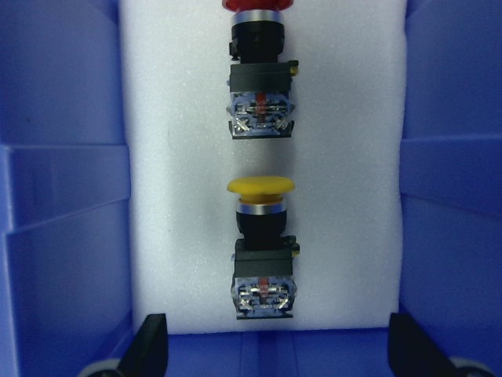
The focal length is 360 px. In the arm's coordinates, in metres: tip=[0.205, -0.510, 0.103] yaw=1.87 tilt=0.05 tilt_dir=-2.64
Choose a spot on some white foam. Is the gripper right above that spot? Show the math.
White foam: at (340, 155)
Where the gripper would land: (276, 288)
Gap right in the image ≈ 0.042 m
Gap up in the image ≈ 0.074 m
Image right, in the arm's axes = (cos(yaw), sin(yaw)) = (cos(1.87), sin(1.87)) = (-0.295, 0.956)
Image up, in the arm's axes = (-sin(yaw), cos(yaw)) = (-0.956, -0.295)
Move = gap right · image right + gap up · image up = 0.042 · (-0.295, 0.956) + 0.074 · (-0.956, -0.295) = (-0.083, 0.018) m
Target = tip + move = (0.205, -0.510) + (-0.083, 0.018) = (0.122, -0.492) m
Distance to move = √((-0.083)² + 0.018²) = 0.085 m
Lined up (within 0.02 m)? 0.085 ≥ 0.02, so no
